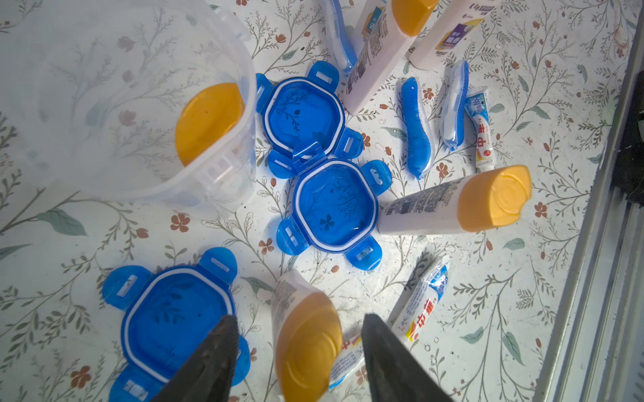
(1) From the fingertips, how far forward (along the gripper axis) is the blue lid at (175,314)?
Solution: Approx. 0.064 m.
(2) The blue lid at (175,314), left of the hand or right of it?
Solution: Going by the photo, left.
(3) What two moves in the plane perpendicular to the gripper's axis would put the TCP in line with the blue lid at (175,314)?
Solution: The gripper should go 0.108 m left and 0.075 m down.
